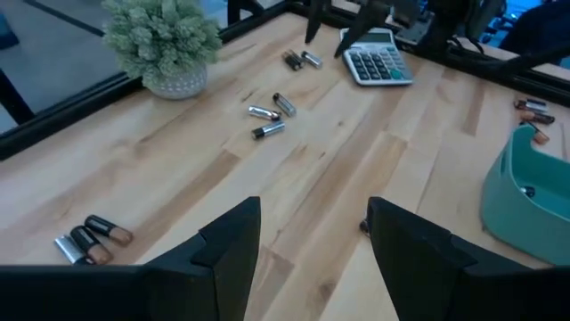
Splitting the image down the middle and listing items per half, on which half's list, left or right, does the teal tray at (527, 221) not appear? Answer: left
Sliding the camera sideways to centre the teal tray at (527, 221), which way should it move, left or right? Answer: right
